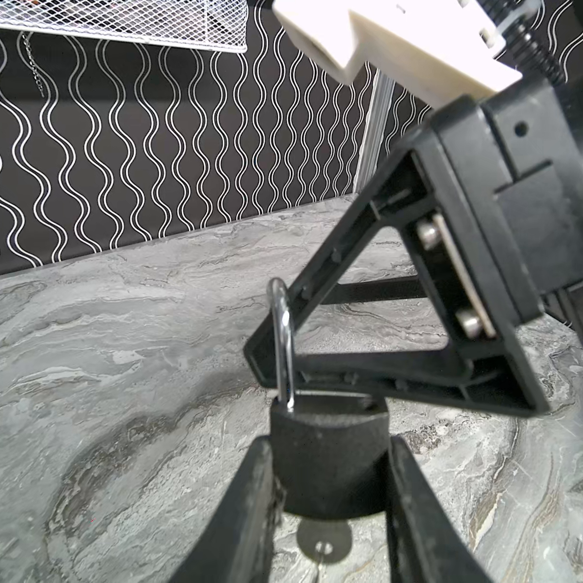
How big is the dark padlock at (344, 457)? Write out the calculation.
Physical size ≈ 2.9 cm
Edge pixels: (273, 457), (385, 457)
Size in pixels = 385 − 273 = 112 px
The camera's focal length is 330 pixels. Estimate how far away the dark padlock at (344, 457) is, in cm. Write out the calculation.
Distance = focal length × physical size ÷ size in pixels = 330 × 2.9 ÷ 112 = 8.5 cm
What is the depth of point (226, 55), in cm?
56.6
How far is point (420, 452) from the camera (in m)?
0.379
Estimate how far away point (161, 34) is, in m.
0.378
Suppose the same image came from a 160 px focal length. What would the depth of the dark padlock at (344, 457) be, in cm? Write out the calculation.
Distance = focal length × physical size ÷ size in pixels = 160 × 2.9 ÷ 112 = 4.1 cm
